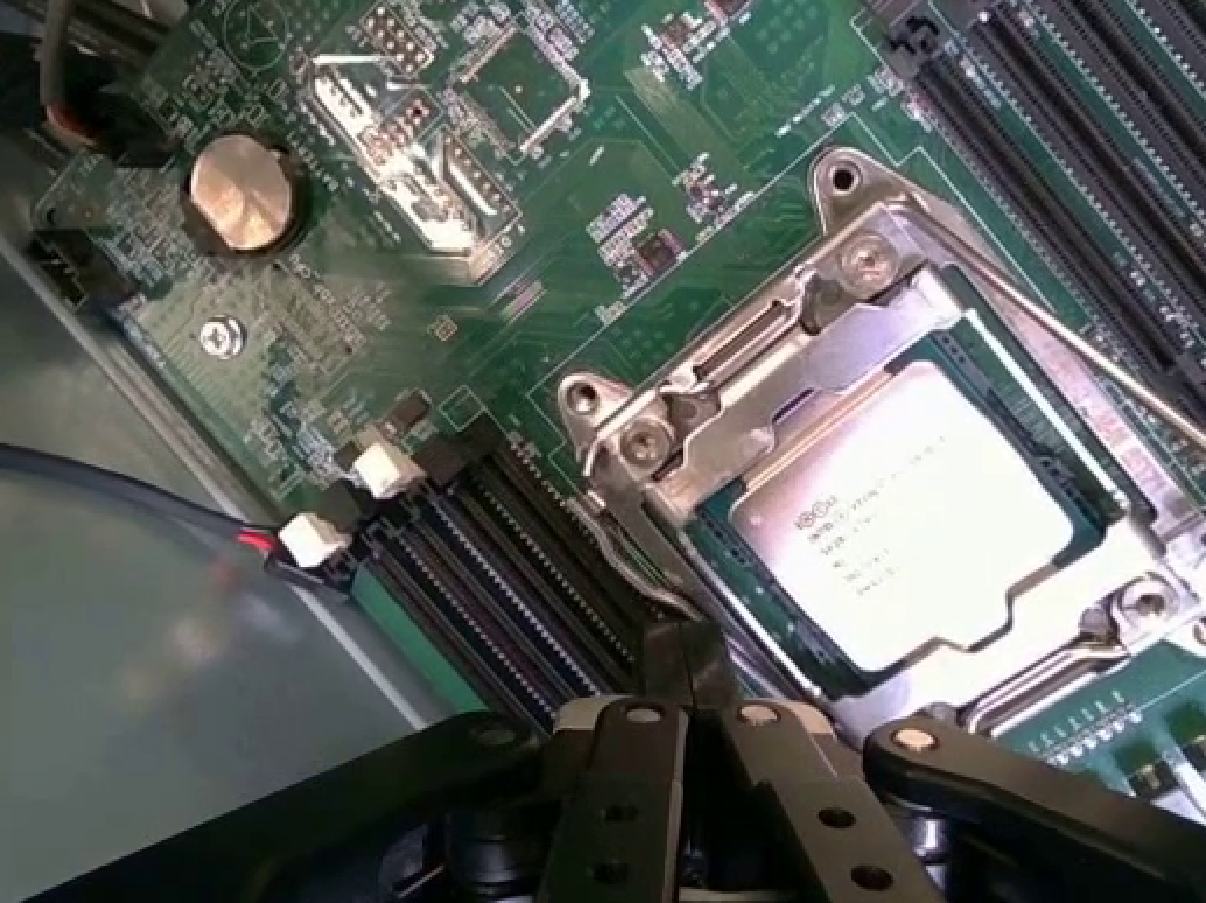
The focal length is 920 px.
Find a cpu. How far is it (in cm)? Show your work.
Pixel: (924, 514)
Edges: (803, 610), (1011, 444)
Size in pixels = sqrt((1011 - 803)**2 + (610 - 444)**2) = 266 px
Physical size ~ 4.2 cm
Distance = focal length * physical size / size in pixels = 920 * 4.2 / 266 = 14.5 cm
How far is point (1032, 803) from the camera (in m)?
0.089
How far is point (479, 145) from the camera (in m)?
0.154
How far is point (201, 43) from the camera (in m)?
0.159
